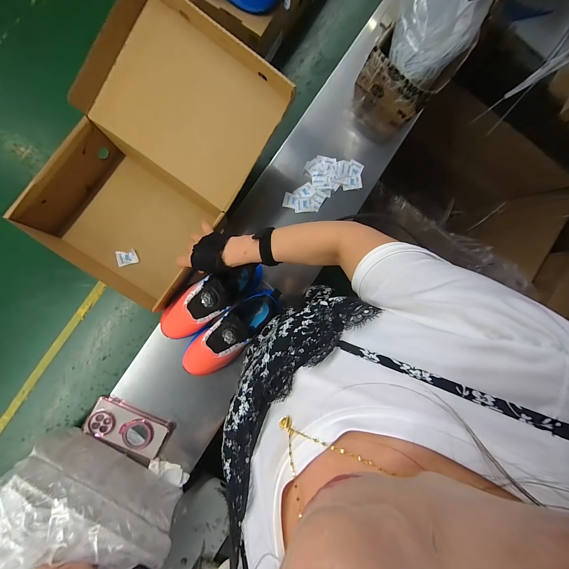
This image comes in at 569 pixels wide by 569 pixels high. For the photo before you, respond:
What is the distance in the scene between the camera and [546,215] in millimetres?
825

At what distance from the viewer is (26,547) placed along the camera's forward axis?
39.2 centimetres

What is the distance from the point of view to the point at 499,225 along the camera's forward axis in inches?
40.24

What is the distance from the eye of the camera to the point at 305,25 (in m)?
0.644

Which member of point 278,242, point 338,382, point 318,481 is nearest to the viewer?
point 318,481

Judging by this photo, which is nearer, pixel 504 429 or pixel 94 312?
pixel 504 429

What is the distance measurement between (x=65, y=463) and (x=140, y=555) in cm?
20.4

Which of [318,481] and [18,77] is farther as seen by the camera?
[18,77]

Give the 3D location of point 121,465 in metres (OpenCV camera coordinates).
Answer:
(-0.327, 0.363, 0.514)

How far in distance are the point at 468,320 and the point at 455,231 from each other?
52.87 inches

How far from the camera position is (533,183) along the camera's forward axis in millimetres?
883

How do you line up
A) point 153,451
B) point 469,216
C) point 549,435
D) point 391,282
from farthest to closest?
point 469,216 → point 153,451 → point 391,282 → point 549,435

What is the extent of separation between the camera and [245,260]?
425 millimetres

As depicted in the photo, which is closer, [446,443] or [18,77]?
[446,443]

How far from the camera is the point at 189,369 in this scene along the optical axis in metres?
0.516

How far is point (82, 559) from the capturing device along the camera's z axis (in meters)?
0.396

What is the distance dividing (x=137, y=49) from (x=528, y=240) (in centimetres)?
120.8

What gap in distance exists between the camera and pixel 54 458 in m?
0.448

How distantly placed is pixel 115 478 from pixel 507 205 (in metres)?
1.451

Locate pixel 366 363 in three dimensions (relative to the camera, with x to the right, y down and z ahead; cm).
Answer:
(6.8, 6.6, 21.3)

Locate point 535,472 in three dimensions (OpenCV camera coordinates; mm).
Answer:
(131, 98, 134)

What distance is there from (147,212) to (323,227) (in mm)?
473
